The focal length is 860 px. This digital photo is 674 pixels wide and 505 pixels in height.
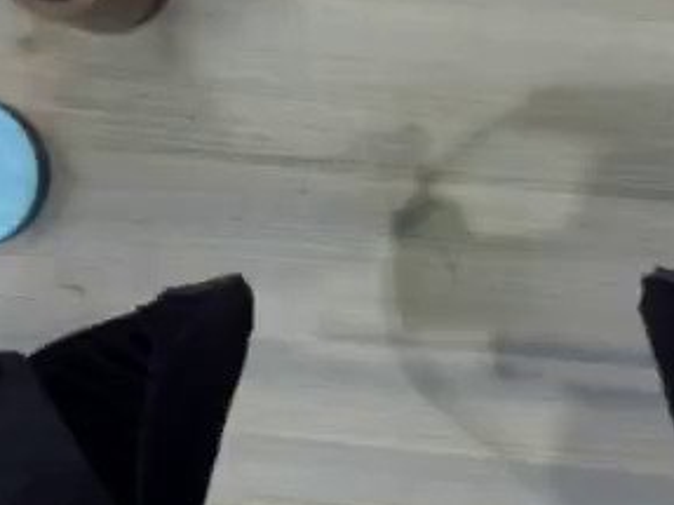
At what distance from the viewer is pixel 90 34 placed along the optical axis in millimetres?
462

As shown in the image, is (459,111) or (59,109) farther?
(59,109)

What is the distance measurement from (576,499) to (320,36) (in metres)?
0.281

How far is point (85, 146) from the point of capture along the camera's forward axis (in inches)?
18.51

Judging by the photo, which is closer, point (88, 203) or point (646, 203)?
point (646, 203)

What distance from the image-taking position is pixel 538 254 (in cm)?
44.3

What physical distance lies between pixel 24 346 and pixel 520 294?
0.268 m

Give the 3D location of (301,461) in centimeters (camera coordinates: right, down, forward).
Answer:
(-1.8, 11.3, 47.3)

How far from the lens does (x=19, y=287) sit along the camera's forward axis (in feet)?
1.587

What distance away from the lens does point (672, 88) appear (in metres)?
0.424

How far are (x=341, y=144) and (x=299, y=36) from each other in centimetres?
6.0

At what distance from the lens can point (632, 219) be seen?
1.424 feet

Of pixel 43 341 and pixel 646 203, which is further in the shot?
pixel 43 341

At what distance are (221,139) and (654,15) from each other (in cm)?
23.3

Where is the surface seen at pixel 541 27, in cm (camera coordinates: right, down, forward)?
(10.5, -11.6, 43.0)

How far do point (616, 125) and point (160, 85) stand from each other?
23.8 cm

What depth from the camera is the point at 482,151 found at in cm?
44.1

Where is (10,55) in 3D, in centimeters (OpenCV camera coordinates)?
(-16.9, -10.4, 47.0)

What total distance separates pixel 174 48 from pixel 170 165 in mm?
61

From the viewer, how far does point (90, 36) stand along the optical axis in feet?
1.519

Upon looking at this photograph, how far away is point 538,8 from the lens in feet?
1.407
